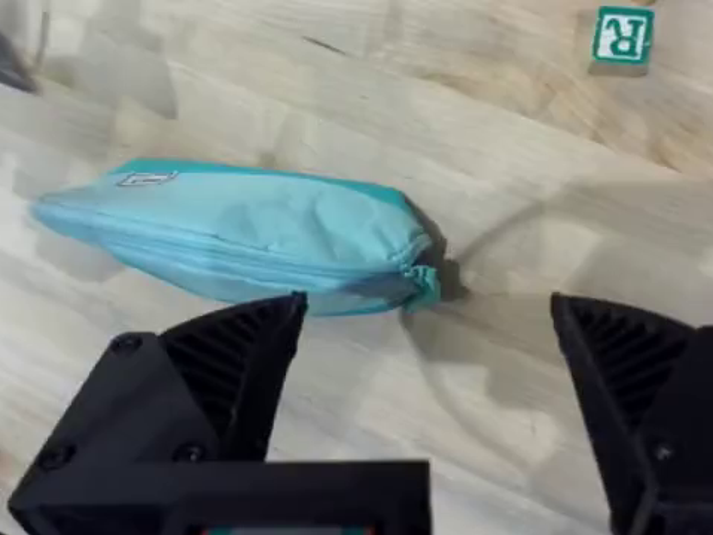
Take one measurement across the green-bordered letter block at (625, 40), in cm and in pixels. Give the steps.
Actual size ≈ 3.1 cm
Opposite edges: (593, 37), (652, 44)
Size in the image = √((652 − 593)² + (44 − 37)²) = 59 px
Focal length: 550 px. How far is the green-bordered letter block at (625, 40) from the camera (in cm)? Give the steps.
Distance from the camera = focal length × actual size ÷ size in the image = 550 × 3.1 ÷ 59 = 28.9 cm
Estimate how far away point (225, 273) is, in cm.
28.8
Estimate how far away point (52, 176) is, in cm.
41.3
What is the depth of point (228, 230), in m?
0.288
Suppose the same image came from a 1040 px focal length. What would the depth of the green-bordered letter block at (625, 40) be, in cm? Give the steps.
Distance from the camera = focal length × actual size ÷ size in the image = 1040 × 3.1 ÷ 59 = 54.6 cm
